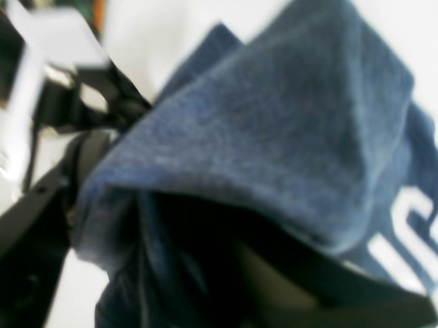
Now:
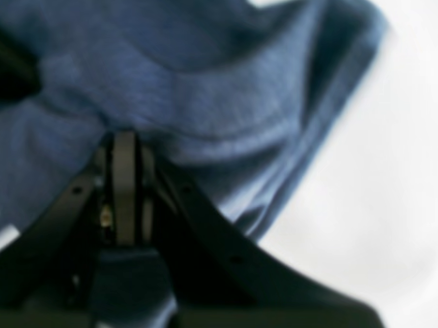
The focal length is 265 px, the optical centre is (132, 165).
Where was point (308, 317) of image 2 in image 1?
on the gripper
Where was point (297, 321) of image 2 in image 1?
on the gripper
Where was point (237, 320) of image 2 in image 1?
on the gripper
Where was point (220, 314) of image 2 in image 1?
on the gripper
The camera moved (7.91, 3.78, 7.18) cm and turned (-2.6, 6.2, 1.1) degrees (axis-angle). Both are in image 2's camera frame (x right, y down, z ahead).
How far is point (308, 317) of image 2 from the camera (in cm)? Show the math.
Same point in image 1: it moves with the camera, so can't triangulate
Estimated depth: about 3.8 cm
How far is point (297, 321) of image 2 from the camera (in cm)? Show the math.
Same point in image 1: it moves with the camera, so can't triangulate
Estimated depth: about 3.8 cm
